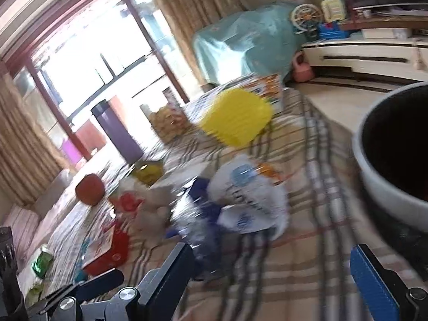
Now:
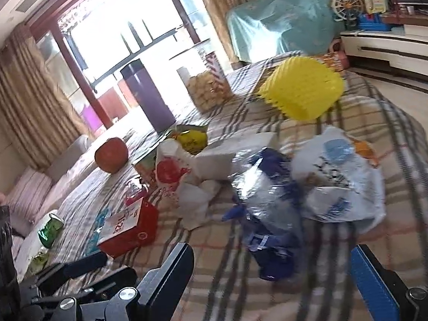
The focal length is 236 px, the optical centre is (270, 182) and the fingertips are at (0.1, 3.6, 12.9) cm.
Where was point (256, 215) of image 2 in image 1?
[181, 231]
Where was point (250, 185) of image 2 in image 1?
[181, 209]
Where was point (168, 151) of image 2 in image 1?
[127, 186]
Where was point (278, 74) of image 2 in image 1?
[213, 107]
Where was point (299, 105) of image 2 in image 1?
[232, 133]
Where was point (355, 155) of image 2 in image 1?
[257, 176]
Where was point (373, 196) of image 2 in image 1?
[272, 209]
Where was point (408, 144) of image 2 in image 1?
[318, 157]
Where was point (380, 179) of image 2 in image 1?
[283, 194]
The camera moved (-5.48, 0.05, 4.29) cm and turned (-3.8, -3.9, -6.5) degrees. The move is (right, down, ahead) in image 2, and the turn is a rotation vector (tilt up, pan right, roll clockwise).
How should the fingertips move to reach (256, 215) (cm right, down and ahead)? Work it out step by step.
In image 1: (181, 231)
Lens distortion: too large to triangulate
Depth by eye: about 14.5 cm
Right of the camera = (x - centre x) * depth / focal length = (256 - 270) * 14.5 / 236 = -0.9 cm
Down from the camera = (y - centre y) * depth / focal length = (215 - 182) * 14.5 / 236 = 2.0 cm
Offset = (right, down, depth) - fingertips = (-0.9, 2.0, 14.5) - (0.1, 3.6, 12.9) = (-1.0, -1.6, 1.6) cm
Would the fingertips close on that exact spot? no
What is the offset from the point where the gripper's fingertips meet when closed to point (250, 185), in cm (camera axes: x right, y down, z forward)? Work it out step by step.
In image 1: (181, 209)
Lens distortion: too large to triangulate
Depth by eye: about 16.4 cm
Right of the camera = (x - centre x) * depth / focal length = (250 - 270) * 16.4 / 236 = -1.4 cm
Down from the camera = (y - centre y) * depth / focal length = (185 - 182) * 16.4 / 236 = 0.2 cm
Offset = (right, down, depth) - fingertips = (-1.4, 0.2, 16.4) - (0.1, 3.6, 12.9) = (-1.5, -3.4, 3.5) cm
Would the fingertips close on that exact spot? no
